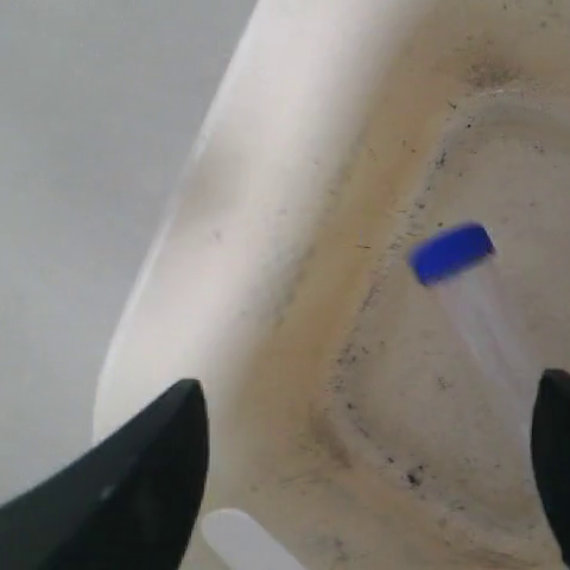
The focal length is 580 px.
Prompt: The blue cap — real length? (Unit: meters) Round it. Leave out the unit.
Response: 0.05

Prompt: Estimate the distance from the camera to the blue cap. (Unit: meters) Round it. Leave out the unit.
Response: 0.31

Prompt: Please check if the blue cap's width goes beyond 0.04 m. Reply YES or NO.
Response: NO.

